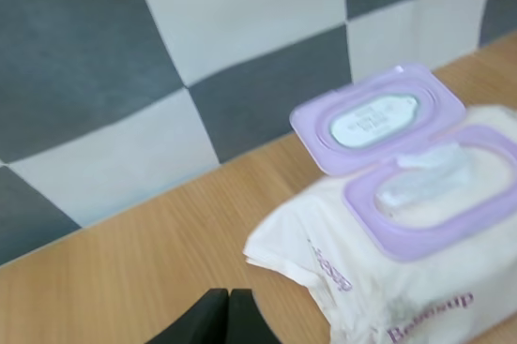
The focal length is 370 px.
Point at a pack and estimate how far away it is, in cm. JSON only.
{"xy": [433, 265], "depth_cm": 19.4}
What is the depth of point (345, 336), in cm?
22.1
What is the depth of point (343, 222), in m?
0.221
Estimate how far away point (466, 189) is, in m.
0.210
